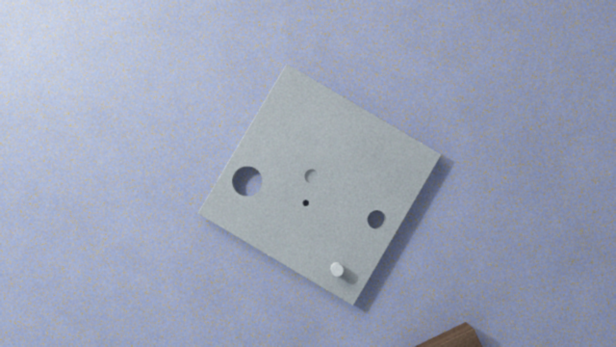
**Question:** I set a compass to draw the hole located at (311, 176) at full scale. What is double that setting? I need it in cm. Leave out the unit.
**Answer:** 1.3

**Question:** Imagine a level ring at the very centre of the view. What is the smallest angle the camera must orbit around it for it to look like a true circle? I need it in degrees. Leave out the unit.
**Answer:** 1

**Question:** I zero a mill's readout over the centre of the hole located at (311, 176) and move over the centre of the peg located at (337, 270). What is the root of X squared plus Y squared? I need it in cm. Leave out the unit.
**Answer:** 8.5

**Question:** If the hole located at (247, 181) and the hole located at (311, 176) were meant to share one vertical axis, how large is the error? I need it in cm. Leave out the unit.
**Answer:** 5.8

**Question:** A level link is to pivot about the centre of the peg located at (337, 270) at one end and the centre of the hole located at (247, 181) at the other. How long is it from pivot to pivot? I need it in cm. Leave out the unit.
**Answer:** 11.2

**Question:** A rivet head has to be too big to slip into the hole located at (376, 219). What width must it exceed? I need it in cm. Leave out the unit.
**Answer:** 1.7

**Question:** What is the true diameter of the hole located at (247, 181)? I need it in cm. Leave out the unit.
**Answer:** 2.7

